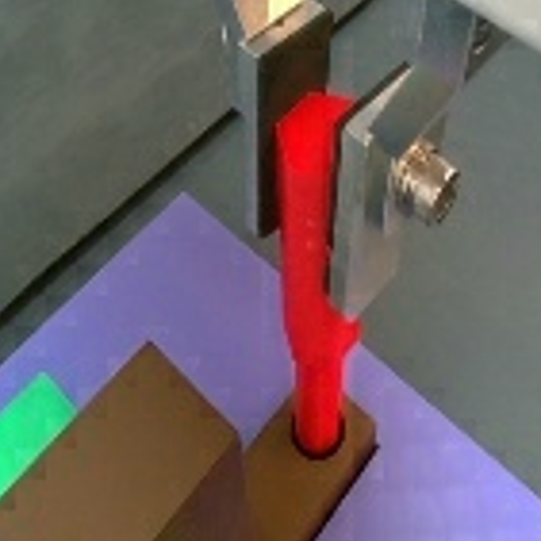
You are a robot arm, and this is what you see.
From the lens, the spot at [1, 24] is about 33 cm away.
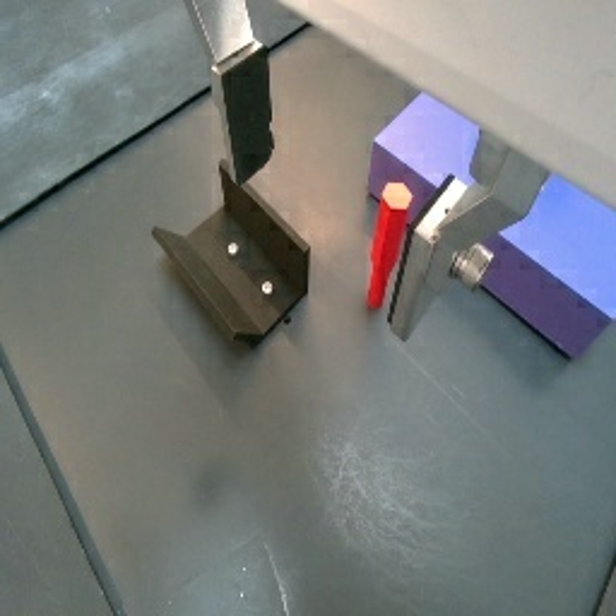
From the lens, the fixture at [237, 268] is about 36 cm away.
